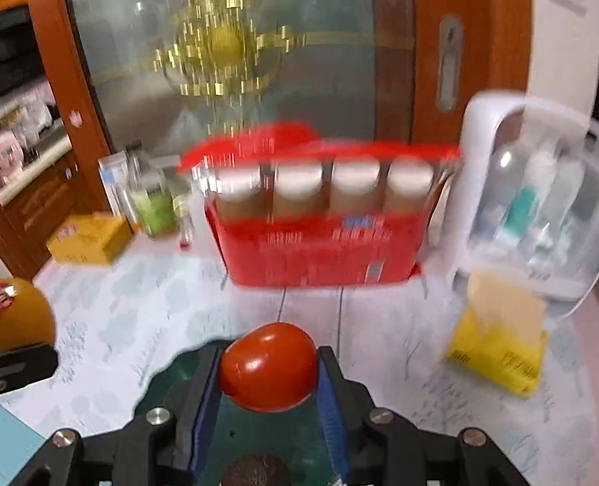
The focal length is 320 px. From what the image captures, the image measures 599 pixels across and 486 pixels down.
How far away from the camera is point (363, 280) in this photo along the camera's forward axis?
1.499 feet

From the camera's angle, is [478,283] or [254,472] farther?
[478,283]

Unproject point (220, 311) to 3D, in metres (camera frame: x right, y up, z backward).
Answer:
(-0.114, -0.099, -0.449)

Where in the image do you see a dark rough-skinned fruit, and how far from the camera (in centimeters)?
(256, 481), 22.1 centimeters

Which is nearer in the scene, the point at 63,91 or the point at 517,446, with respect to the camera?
the point at 517,446

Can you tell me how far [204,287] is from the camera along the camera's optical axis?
1.591 feet

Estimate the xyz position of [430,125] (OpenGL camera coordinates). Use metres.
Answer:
(0.217, 0.195, -0.473)

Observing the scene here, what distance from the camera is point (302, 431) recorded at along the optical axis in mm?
304

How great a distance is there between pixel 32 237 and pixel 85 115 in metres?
0.972

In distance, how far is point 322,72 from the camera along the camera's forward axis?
47.5 cm

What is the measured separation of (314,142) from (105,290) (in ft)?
1.419

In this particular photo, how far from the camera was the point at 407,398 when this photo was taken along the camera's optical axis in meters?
0.333

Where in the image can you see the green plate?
[173, 377]

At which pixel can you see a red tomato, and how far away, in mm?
(269,365), 102 mm

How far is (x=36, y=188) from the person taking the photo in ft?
3.580

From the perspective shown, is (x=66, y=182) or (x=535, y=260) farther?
(x=66, y=182)

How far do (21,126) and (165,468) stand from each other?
173.8cm

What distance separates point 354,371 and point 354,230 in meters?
0.172

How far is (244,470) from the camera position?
231 millimetres

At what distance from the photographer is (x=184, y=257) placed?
1.782ft
